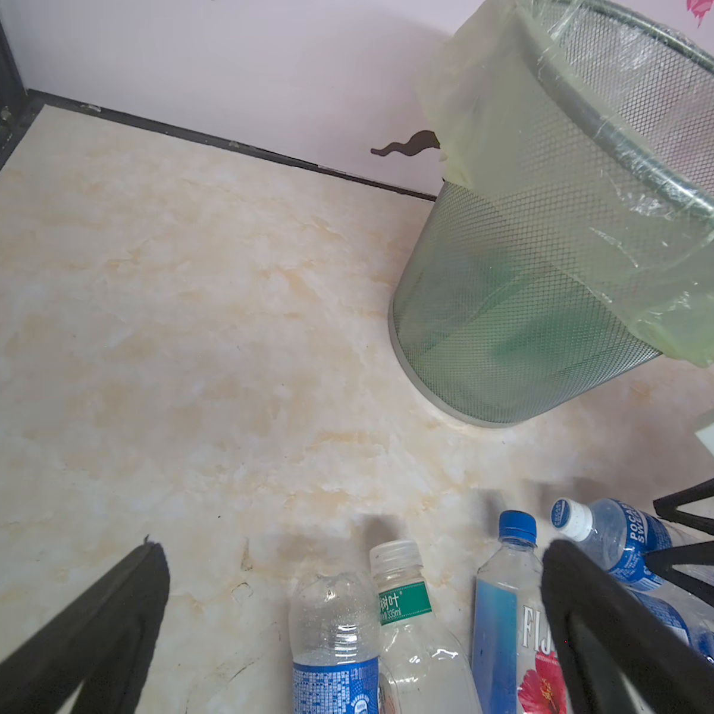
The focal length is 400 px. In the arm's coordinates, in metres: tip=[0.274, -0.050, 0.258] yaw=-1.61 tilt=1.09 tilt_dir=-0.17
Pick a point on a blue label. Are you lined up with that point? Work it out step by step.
Blue label: at (330, 690)
Where the gripper would land if lowered vertically: (260, 614)
Offset right in the image: about 0.041 m
Offset up in the image: about -0.037 m
Image right, in the arm's axes = (cos(yaw), sin(yaw)) = (cos(-1.61), sin(-1.61)) = (-0.039, -0.999)
Image up, in the arm's axes = (-sin(yaw), cos(yaw)) = (0.999, -0.039)
Move = offset right * image right + offset up * image up = 0.041 * (-0.039, -0.999) + (-0.037) * (0.999, -0.039) = (-0.039, -0.040) m
Goal = tip + move = (0.274, -0.050) + (-0.039, -0.040) = (0.235, -0.090) m
Distance to move = sqrt((-0.039)^2 + (-0.040)^2) = 0.056 m
Lined up (within 0.02 m)? 0.056 >= 0.02, so no
